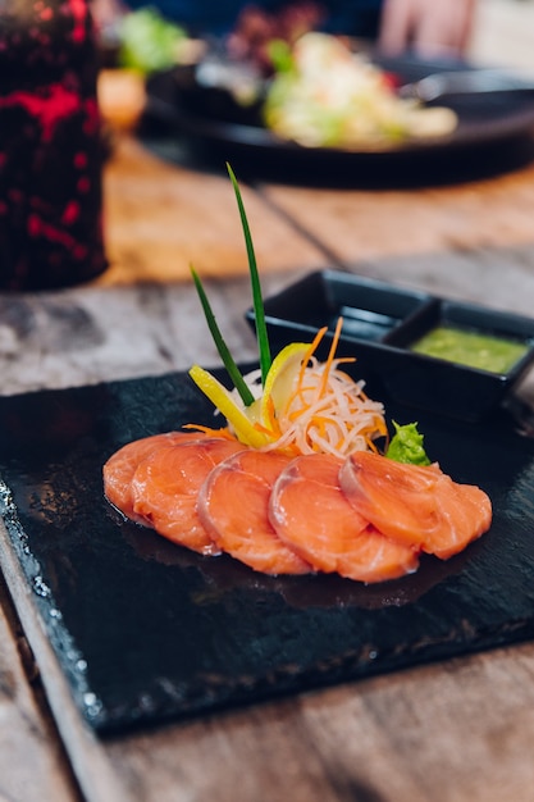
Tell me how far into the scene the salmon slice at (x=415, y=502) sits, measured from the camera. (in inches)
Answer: Somewhere near 22.9 inches.
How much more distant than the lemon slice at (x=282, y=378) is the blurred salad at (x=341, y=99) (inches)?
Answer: About 18.7 inches further away.
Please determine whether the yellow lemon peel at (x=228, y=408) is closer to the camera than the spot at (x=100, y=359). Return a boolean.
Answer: true
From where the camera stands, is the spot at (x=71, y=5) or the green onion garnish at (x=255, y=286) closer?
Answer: The green onion garnish at (x=255, y=286) is the nearer one.
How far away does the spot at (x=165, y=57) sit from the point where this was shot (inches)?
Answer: Somewhere near 52.5 inches.
